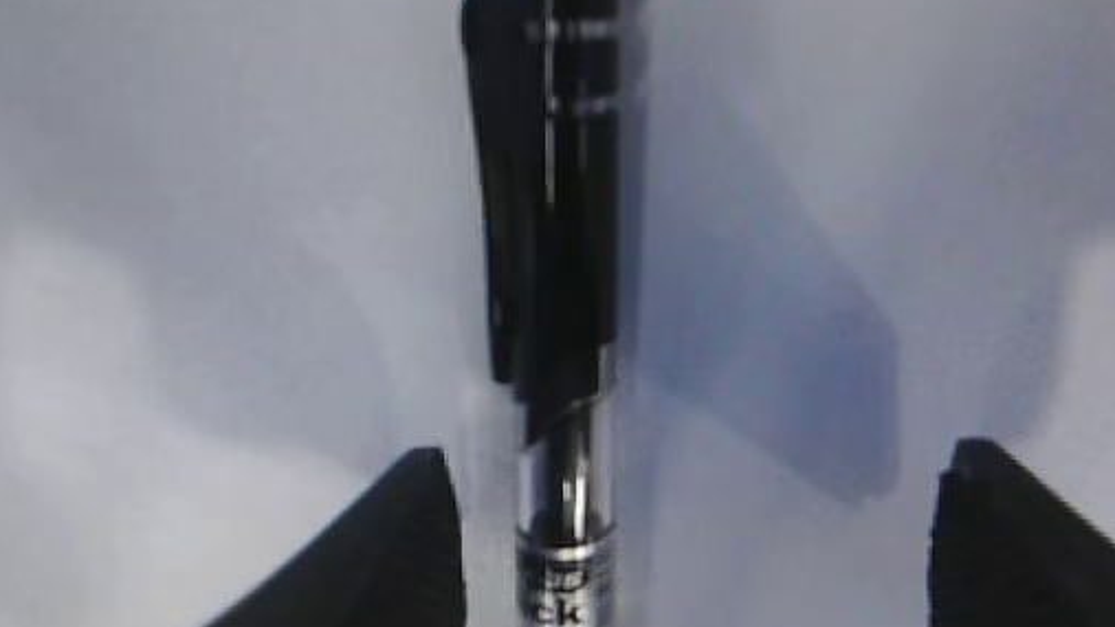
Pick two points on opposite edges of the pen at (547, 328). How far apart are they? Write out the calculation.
Actual span ≈ 1.4 cm
Edge pixels: (489, 328), (616, 328)
Apparent span = 616 − 489 = 127 px
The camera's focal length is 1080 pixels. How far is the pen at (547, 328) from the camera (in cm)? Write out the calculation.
Distance from the camera = focal length × actual span ÷ apparent span = 1080 × 1.4 ÷ 127 = 11.9 cm
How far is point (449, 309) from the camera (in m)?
0.12
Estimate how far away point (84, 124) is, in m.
0.12
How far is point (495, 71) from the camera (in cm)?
10.9
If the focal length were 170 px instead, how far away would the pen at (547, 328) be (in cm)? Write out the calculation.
Distance from the camera = focal length × actual span ÷ apparent span = 170 × 1.4 ÷ 127 = 1.9 cm
